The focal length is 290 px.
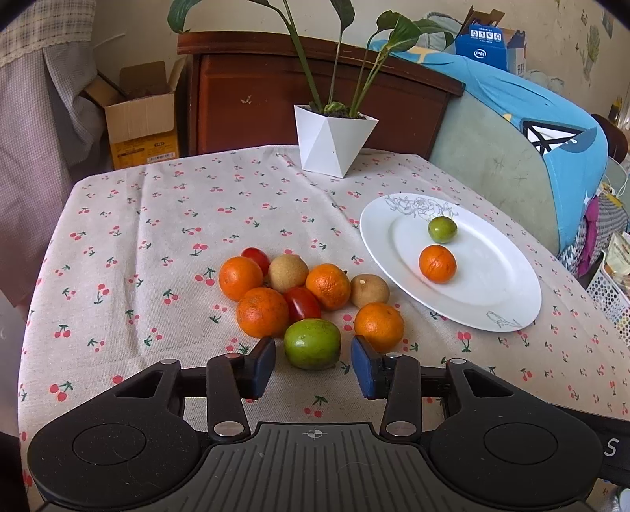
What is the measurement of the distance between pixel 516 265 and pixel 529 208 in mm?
197

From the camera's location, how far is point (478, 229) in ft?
1.027

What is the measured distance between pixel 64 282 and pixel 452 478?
0.255m

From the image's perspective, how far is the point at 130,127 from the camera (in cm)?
37.1

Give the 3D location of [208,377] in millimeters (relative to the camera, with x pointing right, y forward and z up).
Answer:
(-35, 85, -34)

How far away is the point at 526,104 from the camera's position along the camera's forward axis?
331mm

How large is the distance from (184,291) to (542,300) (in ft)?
1.130

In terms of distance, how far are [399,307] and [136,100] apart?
1.611ft

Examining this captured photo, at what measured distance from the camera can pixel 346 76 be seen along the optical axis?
0.360m

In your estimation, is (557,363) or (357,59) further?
(357,59)

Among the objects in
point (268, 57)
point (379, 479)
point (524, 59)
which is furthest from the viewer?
point (524, 59)

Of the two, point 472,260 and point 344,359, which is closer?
point 344,359

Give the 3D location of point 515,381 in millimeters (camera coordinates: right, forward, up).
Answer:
(151, 176, -83)

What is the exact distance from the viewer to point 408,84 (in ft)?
1.322

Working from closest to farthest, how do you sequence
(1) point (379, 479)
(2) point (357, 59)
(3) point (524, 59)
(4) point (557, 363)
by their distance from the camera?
(1) point (379, 479), (4) point (557, 363), (2) point (357, 59), (3) point (524, 59)

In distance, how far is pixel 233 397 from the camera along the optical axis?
0.245 feet

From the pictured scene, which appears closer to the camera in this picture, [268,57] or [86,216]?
[86,216]

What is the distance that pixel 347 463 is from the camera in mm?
51

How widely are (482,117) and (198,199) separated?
48.9cm

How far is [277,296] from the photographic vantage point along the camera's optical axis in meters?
0.170

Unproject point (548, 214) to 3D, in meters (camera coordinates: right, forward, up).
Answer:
(0.366, 0.352, 0.092)

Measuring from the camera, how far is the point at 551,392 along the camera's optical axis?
0.172m

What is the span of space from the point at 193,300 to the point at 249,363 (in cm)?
9.8
